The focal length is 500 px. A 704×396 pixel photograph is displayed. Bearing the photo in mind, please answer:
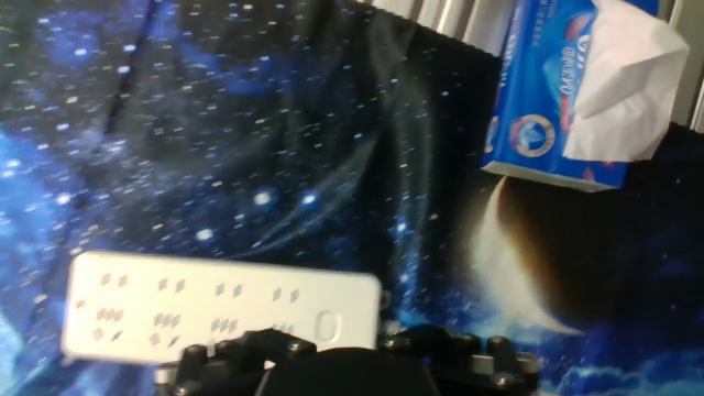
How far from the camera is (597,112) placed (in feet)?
1.167

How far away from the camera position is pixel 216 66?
406 mm

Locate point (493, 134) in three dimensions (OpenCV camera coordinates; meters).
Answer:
(0.104, -0.044, 0.374)

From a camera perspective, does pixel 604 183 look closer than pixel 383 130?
Yes

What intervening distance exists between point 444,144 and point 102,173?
0.903 ft

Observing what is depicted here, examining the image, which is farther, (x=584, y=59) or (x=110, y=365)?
(x=110, y=365)

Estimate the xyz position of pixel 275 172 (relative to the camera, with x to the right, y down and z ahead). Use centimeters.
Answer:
(-6.5, -1.7, 39.9)

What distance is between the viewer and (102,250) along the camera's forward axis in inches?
15.60

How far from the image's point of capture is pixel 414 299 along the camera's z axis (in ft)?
1.278

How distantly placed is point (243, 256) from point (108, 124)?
15.3cm

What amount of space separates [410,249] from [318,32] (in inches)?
7.52

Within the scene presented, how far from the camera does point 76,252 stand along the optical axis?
1.301 feet

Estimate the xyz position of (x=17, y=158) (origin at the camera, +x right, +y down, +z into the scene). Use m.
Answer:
(-0.273, -0.028, 0.401)

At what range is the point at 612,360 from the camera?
0.387m

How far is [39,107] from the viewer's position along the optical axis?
0.404m

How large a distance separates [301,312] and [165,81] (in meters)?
0.216

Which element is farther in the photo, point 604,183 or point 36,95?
point 36,95

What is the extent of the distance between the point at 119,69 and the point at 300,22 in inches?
6.00

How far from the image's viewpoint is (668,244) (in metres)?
0.392

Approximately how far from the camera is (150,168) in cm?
40.0

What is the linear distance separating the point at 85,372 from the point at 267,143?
0.228 metres
